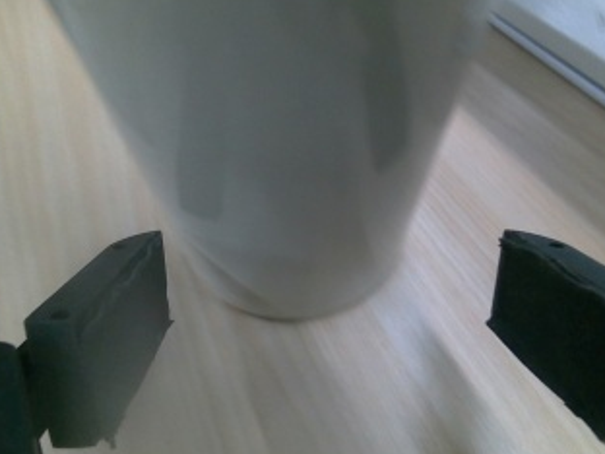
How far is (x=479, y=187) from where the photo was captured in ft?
0.536

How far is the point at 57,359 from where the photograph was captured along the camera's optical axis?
0.063 m

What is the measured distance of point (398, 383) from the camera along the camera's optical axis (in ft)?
0.407

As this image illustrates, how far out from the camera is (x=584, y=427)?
0.382 ft

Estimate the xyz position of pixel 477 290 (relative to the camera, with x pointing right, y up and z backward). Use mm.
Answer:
(58, -21, -140)

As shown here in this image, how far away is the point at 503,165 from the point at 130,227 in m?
0.147

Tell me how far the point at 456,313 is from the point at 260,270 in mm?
66

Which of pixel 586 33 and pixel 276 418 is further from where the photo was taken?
pixel 586 33

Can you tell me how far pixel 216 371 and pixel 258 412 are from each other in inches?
0.70

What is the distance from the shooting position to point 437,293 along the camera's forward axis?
0.458 feet

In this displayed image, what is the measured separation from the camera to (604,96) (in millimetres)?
182

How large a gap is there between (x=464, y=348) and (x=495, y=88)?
0.414 ft

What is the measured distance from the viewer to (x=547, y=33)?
19.3 cm

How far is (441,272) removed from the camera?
14.4 cm

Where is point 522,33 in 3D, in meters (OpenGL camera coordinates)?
(0.106, 0.093, -0.204)

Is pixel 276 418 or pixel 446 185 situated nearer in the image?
pixel 276 418

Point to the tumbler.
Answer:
(289, 140)
